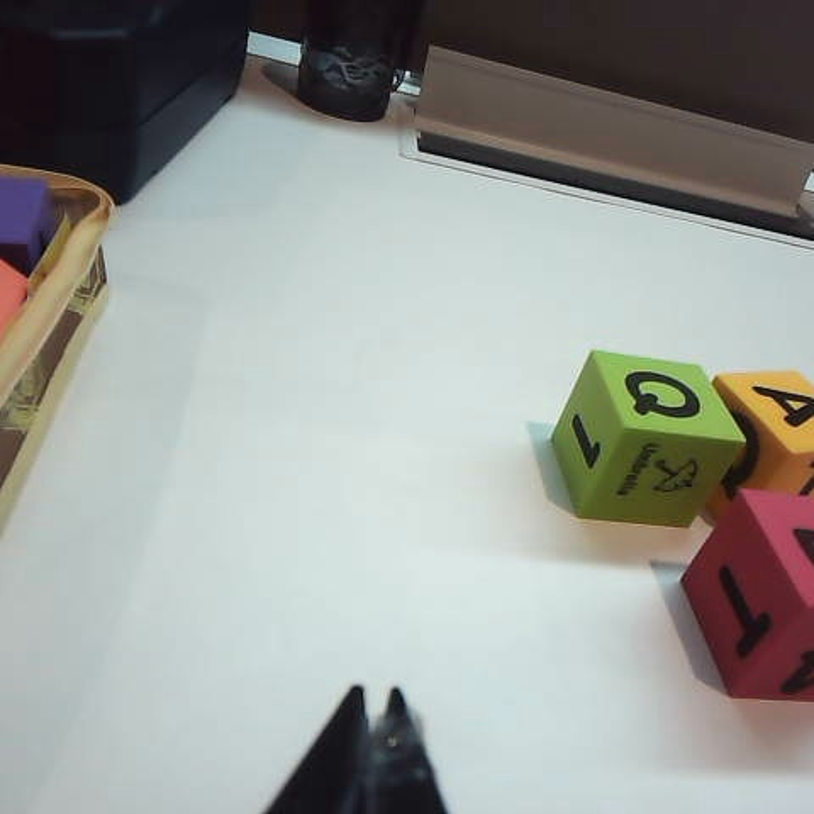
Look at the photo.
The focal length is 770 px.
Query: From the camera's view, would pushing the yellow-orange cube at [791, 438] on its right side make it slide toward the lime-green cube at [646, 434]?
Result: Yes
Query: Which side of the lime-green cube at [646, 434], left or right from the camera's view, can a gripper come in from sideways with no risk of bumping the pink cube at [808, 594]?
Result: Left
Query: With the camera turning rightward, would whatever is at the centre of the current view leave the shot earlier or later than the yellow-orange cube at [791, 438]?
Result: Earlier
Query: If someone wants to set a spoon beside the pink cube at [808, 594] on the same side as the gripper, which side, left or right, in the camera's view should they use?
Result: Left
